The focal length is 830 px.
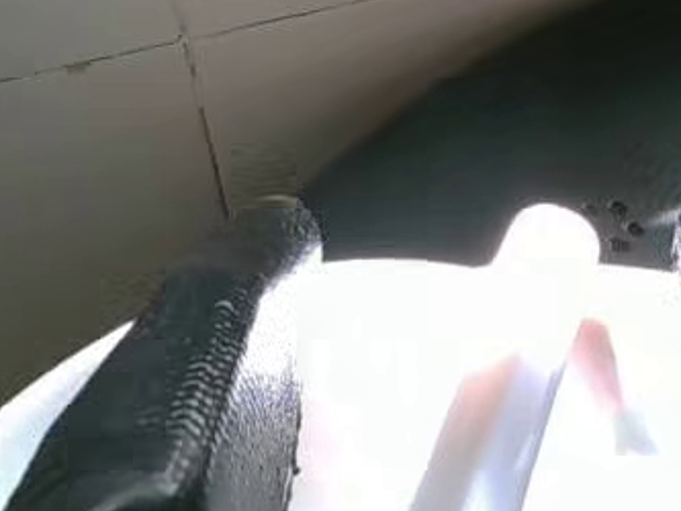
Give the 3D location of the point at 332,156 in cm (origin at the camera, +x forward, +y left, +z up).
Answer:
(29.1, 0.3, 3.5)

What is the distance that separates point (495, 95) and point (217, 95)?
85 mm

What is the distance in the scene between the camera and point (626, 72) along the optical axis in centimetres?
25.0

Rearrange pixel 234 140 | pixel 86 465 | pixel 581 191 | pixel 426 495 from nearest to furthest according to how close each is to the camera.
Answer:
1. pixel 86 465
2. pixel 426 495
3. pixel 581 191
4. pixel 234 140

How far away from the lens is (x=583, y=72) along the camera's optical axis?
0.253 metres

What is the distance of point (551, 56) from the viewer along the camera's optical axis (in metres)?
0.260

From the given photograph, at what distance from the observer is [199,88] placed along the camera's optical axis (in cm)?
24.6

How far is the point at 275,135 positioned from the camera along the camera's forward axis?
27.3cm

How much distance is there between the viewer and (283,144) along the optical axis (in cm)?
27.8

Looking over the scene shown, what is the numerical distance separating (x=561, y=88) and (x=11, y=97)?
0.158 meters

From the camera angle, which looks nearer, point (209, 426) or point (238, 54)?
point (209, 426)

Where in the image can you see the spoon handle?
(540, 248)

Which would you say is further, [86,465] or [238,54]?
[238,54]

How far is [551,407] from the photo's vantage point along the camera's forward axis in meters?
0.114

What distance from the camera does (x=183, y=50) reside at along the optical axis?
23.2 centimetres

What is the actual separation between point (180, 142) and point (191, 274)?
19.0 centimetres

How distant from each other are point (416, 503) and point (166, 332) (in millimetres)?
55

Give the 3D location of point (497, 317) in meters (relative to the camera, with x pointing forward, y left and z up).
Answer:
(0.120, -0.023, -0.009)
